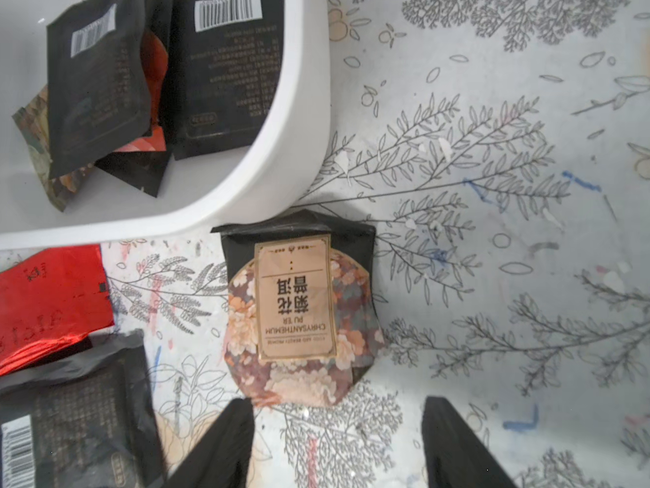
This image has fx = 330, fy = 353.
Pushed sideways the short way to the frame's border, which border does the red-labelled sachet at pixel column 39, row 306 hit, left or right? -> Left
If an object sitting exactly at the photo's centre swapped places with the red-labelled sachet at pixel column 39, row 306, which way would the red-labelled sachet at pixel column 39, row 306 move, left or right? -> Right
